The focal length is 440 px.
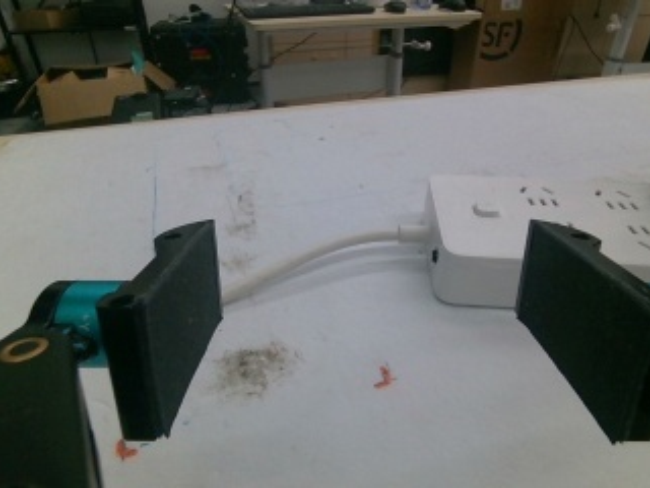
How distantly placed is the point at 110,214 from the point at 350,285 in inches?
6.83

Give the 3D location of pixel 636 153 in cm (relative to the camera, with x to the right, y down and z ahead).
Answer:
(26.5, -7.7, 36.7)

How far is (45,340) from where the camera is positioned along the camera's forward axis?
65 mm

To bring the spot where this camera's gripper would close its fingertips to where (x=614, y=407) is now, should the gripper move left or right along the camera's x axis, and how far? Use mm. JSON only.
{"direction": "right", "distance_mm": 39}

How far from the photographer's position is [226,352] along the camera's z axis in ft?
0.628

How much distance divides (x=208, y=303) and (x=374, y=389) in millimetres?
97

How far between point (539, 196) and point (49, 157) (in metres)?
0.380

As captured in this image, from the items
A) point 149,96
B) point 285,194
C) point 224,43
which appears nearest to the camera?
point 285,194

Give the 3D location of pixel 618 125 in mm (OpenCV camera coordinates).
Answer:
(290, -118, 428)

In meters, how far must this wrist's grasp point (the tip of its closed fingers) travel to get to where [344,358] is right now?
0.085

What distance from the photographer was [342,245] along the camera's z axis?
0.770 feet

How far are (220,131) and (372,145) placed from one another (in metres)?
0.149

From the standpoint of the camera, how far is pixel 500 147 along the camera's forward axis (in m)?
0.382

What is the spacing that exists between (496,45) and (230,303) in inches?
105.56

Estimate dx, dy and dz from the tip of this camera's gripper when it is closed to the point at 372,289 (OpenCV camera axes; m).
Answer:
(0.013, 0.016, 0.112)

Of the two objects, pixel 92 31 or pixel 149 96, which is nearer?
pixel 149 96

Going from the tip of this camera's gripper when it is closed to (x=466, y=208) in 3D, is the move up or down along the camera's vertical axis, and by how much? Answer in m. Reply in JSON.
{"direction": "up", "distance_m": 0.026}

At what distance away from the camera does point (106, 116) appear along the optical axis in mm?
2170

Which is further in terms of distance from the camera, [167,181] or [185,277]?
[167,181]

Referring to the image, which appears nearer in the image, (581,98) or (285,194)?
(285,194)

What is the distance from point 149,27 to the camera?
2.692 metres

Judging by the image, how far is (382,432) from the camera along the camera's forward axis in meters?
0.159

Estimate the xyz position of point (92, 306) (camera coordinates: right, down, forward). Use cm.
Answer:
(-4.1, 1.1, 7.8)

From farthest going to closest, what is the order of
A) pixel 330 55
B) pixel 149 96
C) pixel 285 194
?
pixel 330 55, pixel 149 96, pixel 285 194

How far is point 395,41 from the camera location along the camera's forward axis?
1.882 m

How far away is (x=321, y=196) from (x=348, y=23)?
129.0cm

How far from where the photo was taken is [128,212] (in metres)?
0.295
